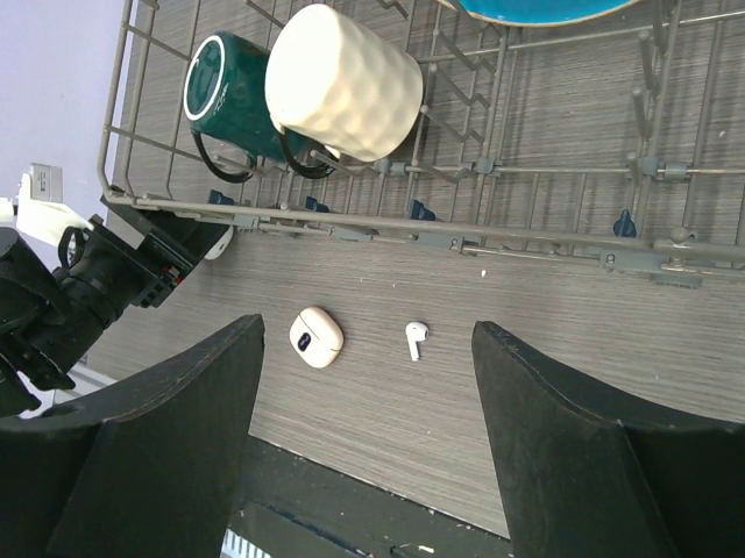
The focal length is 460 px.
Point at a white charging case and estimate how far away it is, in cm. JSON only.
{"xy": [317, 337], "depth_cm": 40.4}
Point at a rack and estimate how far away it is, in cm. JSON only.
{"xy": [531, 165], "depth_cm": 33.9}
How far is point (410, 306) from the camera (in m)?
0.383
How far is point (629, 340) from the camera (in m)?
0.294
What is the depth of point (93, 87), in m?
0.698
